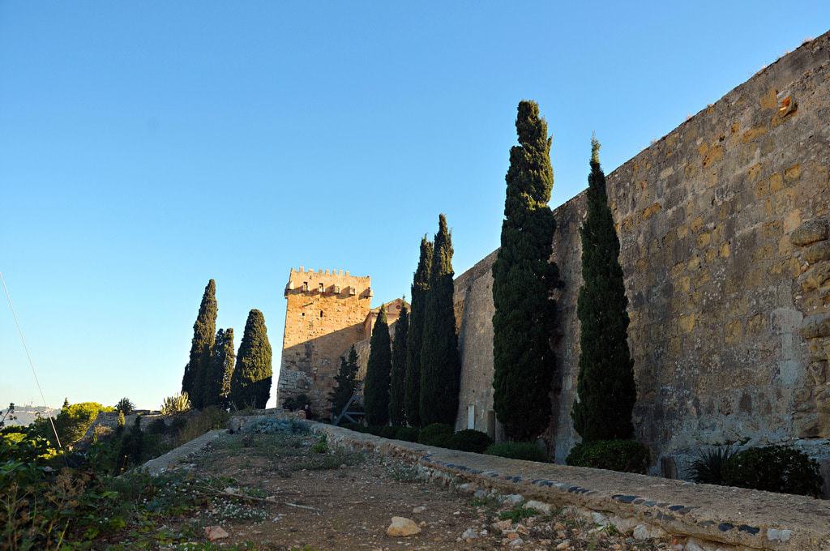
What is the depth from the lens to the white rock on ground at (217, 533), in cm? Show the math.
Edges: (205, 535), (228, 532)
Physical size parallel to the image plane ≈ 15.0 cm
Size in the image = √((228 - 205)² + (535 - 532)²) = 23 px
Focal length ≈ 610 px
Distance from the camera = focal length · physical size / size in the image = 610 · 15.0 / 23 = 397.8 cm
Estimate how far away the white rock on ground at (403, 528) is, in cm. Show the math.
Edges: (387, 529), (421, 529)
Physical size parallel to the image plane ≈ 23.2 cm
Size in the image = 421 - 387 = 34 px
Distance from the camera = focal length · physical size / size in the image = 610 · 23.2 / 34 = 416.2 cm
